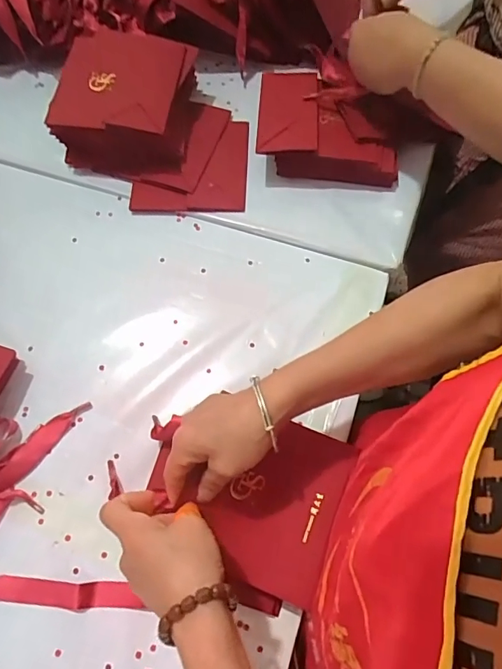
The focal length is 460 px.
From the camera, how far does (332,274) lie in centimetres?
53.5

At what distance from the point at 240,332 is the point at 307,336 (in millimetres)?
74

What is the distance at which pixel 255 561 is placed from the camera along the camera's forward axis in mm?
387

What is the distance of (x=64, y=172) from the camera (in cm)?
58.7

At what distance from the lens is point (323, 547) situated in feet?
1.29

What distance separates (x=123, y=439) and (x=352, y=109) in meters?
0.46

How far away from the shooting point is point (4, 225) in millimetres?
564

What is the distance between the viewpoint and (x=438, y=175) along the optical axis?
2.102 ft

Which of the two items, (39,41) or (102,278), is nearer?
(102,278)

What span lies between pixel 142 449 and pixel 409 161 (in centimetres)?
45.9

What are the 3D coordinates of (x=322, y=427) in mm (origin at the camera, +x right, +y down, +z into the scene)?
(71, 93, 464)

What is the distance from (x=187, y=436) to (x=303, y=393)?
0.09m

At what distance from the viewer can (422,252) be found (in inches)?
28.85

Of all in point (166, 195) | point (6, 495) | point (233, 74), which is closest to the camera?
point (6, 495)

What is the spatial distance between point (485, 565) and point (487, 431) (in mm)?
49

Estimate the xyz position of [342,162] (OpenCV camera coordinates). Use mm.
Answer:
(105, -198, 535)

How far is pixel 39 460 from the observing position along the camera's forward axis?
458 millimetres

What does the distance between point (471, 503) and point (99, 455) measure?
1.212ft

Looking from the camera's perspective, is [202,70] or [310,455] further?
[202,70]

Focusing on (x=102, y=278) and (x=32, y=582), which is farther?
(x=102, y=278)

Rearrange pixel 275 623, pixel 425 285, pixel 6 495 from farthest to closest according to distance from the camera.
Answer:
pixel 6 495
pixel 275 623
pixel 425 285

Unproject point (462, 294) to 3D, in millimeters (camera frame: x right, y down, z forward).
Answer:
(147, -28, 324)

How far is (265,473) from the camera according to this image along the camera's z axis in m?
0.41
